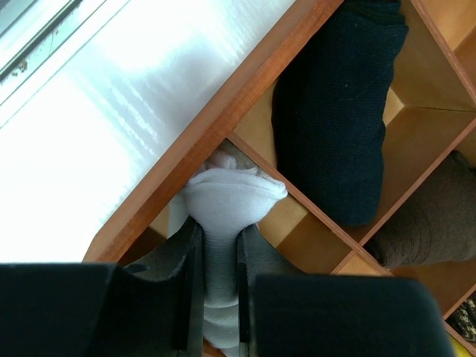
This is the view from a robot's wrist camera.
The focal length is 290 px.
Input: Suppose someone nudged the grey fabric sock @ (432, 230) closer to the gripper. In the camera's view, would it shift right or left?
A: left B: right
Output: A
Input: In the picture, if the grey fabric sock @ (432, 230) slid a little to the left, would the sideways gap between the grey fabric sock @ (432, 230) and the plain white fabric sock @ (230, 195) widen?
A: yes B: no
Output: B
